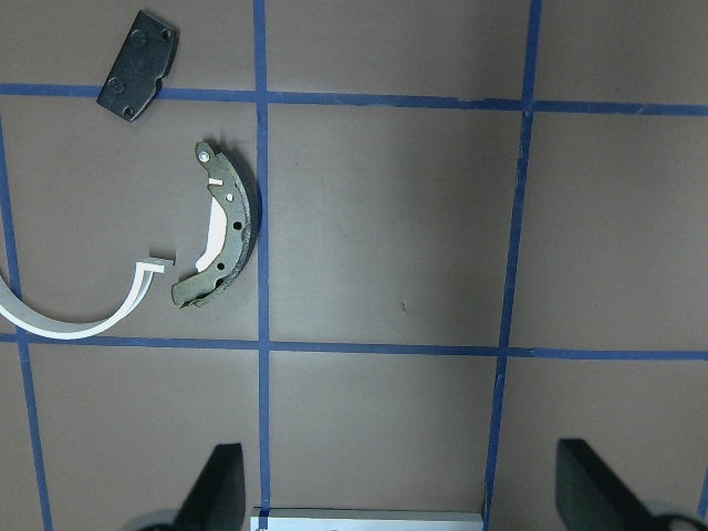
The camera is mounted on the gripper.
camera depth of point (137, 364) = 0.520 m
point (326, 230) depth estimate = 0.488 m
lens-to-point (541, 341) distance = 0.516 m
point (510, 240) distance from viewpoint = 0.492 m
point (76, 274) / point (512, 262) distance = 0.423 m
distance from camera to point (397, 110) = 0.462 m
distance camera to point (76, 274) = 0.497 m
true distance point (541, 341) to point (397, 110) = 0.268 m
